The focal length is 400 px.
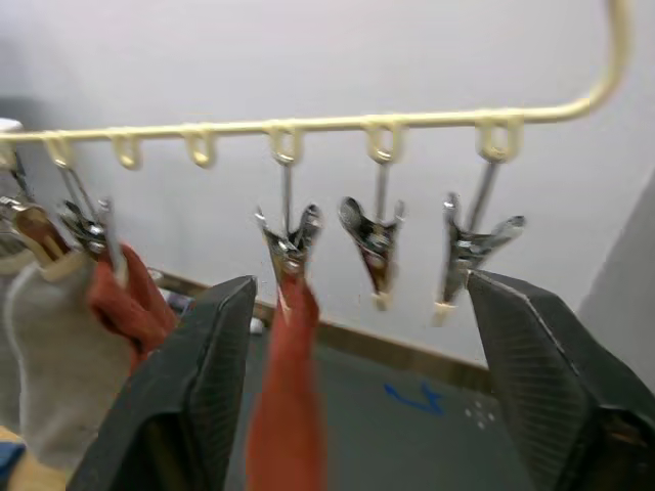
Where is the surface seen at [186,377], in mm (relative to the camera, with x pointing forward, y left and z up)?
(62, 22, -21)

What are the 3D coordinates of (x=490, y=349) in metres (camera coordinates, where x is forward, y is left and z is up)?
(0.093, -0.038, -0.025)

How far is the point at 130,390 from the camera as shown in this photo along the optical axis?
6.3 cm

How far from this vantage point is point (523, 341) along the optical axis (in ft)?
0.251

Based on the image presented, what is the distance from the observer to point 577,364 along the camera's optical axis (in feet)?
0.210

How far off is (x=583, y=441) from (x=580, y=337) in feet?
0.056

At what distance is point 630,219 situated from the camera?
77.2 centimetres

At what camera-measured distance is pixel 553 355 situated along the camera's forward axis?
68 millimetres

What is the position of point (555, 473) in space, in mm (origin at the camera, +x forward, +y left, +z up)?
(67, -38, -39)

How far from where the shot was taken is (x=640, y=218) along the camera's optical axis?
74.8 centimetres

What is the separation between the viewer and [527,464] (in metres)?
0.075

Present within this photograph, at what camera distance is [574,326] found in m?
0.072

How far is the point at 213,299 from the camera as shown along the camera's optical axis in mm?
86
